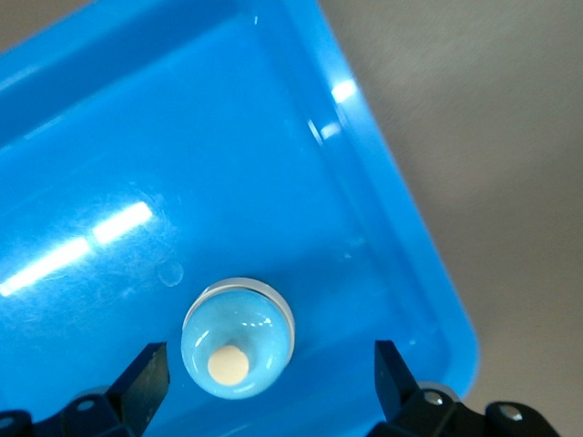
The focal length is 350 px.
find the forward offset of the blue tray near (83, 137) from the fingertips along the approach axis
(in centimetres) ~4.9 centimetres
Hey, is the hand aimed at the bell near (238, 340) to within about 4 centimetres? Yes
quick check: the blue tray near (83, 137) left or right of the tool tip Left
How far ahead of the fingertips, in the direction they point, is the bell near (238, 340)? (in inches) ~0.6 inches
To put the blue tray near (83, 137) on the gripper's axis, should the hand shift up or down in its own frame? Up
